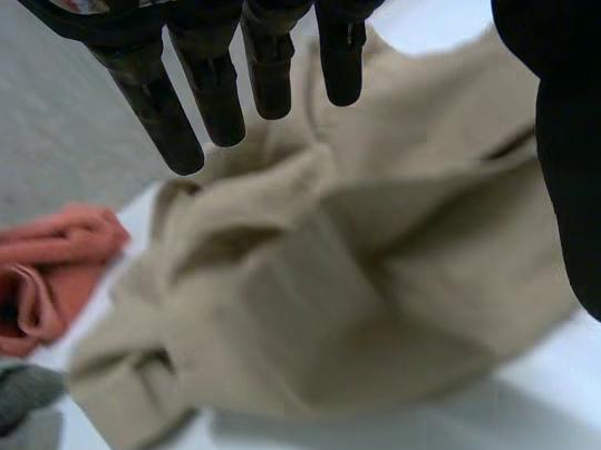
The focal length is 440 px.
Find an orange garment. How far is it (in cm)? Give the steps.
Location: (55, 256)
Edge pixels: (64, 209), (64, 332)
Span in pixels = 332 − 209 = 123 px
Actual span ≈ 12.5 cm
Depth = focal length × actual span ÷ span in pixels = 440 × 12.5 ÷ 123 = 44.7 cm
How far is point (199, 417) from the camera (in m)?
0.253
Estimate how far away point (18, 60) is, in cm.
56.6
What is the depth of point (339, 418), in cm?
20.9
